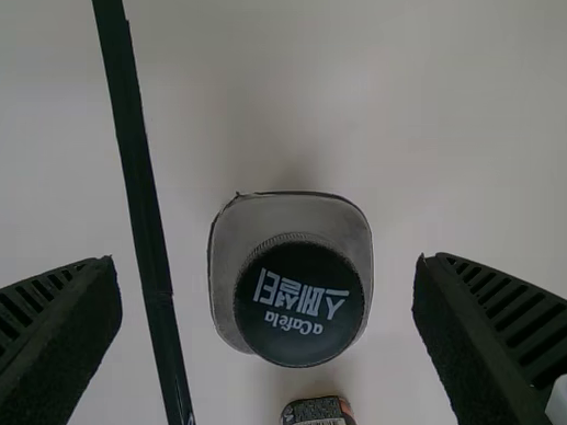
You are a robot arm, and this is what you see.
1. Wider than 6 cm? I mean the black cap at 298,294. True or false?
false
